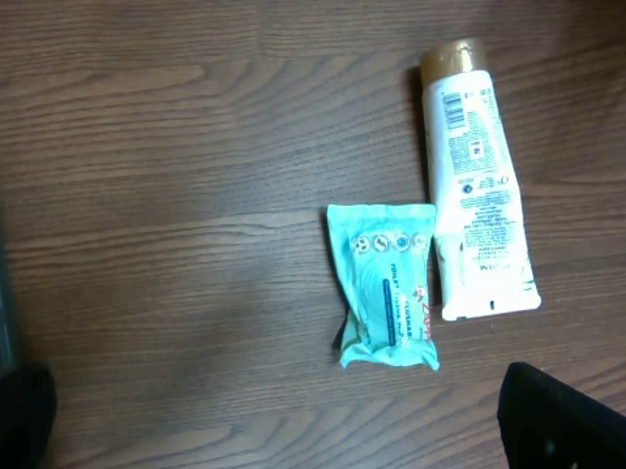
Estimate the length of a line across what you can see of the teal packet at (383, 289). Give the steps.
Actual span: about 12.1 cm
Edges: (381, 205), (385, 363)
Apparent span = sqrt((385 - 381)^2 + (363 - 205)^2) = 158 px
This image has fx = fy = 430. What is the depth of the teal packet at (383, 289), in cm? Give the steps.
Depth = focal length * actual span / apparent span = 430 * 12.1 / 158 = 32.9 cm
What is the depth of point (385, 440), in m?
0.345
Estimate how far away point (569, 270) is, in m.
0.367
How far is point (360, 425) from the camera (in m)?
0.342
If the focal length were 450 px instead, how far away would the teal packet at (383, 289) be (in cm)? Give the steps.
Depth = focal length * actual span / apparent span = 450 * 12.1 / 158 = 34.5 cm
